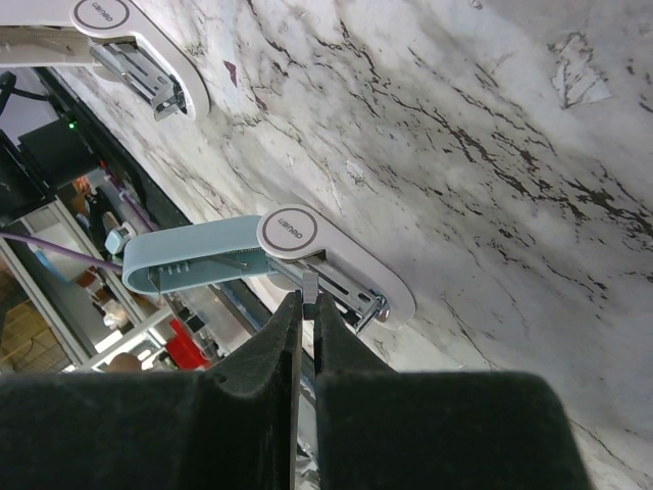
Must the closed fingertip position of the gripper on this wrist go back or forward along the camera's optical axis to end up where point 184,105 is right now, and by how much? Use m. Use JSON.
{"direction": "forward", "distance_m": 0.025}

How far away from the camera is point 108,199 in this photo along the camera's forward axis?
772mm

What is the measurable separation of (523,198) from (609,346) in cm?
4.1

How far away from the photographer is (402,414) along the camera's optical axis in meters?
0.031

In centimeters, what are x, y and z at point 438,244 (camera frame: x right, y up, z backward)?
(3.1, 0.1, -11.6)

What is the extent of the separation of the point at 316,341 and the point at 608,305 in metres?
0.065

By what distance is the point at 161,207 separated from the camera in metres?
0.418

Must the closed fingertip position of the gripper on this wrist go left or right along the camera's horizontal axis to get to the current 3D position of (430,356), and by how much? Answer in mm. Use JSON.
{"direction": "right", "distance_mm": 46}

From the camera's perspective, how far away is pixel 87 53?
0.181 metres

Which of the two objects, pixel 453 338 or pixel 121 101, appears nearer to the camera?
pixel 453 338

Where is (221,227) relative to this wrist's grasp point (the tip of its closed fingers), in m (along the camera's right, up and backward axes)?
(-0.037, 0.028, -0.011)

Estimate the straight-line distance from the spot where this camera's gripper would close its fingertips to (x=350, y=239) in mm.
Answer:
26

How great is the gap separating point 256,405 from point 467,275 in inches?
3.37

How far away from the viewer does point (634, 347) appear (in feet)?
0.284

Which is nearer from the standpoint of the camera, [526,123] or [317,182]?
[526,123]

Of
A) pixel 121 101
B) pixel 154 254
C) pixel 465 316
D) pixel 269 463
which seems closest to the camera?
pixel 269 463

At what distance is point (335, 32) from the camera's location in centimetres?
9.6

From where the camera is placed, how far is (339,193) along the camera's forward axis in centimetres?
14.0

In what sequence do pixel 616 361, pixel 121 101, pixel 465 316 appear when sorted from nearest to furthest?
1. pixel 616 361
2. pixel 465 316
3. pixel 121 101

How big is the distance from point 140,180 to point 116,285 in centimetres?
194.6

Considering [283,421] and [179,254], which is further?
[179,254]

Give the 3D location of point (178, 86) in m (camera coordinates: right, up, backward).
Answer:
(-0.063, 0.068, -0.166)

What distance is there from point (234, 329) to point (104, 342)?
6.498 feet

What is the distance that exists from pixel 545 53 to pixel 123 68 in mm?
167

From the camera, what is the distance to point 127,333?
2.067 metres

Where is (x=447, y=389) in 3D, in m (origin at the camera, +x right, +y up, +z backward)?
(0.009, -0.011, -0.032)

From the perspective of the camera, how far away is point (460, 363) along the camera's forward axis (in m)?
0.147
